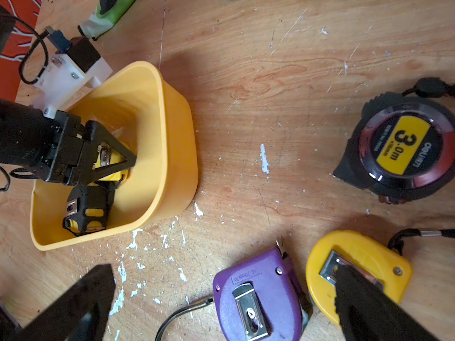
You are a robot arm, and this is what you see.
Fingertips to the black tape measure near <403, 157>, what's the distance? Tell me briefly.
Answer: 12.2 centimetres.
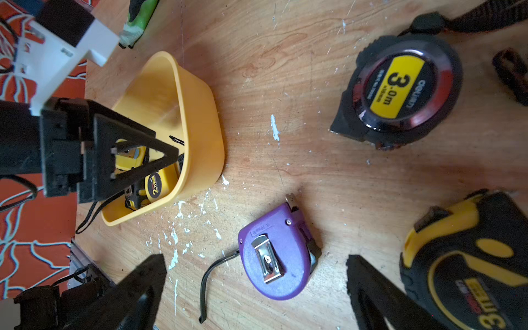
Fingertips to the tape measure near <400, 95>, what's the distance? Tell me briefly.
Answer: 12.1 centimetres.
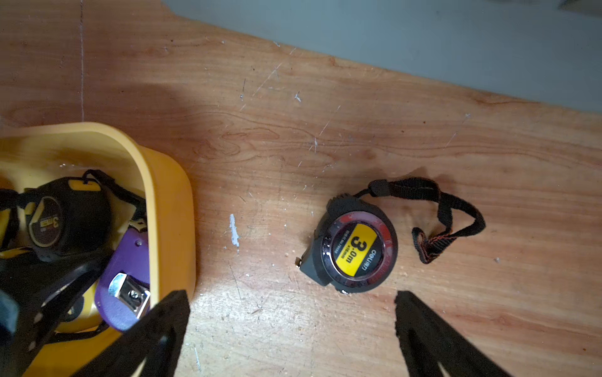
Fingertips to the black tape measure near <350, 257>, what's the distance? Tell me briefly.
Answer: 6.4 centimetres.
